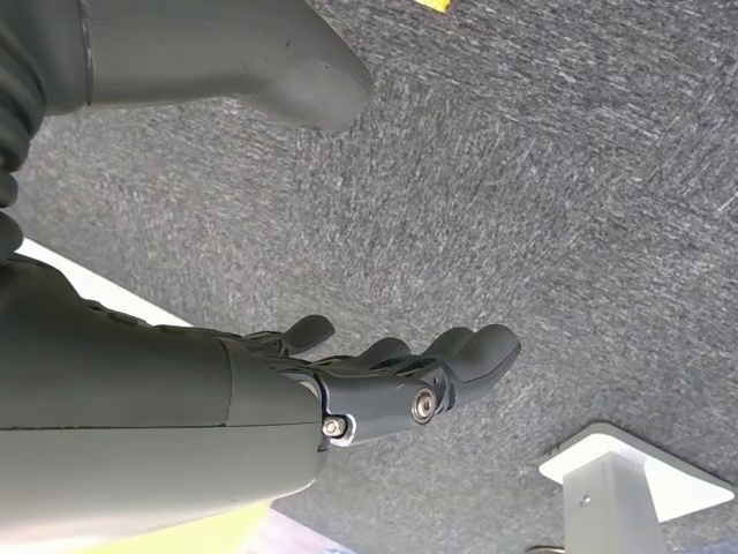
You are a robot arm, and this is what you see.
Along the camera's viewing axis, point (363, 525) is 2.30m out.
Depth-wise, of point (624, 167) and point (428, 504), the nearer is point (624, 167).
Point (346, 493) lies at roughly 2.08m from the camera.
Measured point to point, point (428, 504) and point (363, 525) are 0.62m apart.
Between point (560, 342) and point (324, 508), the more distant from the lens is point (324, 508).
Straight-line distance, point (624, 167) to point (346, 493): 1.80m.
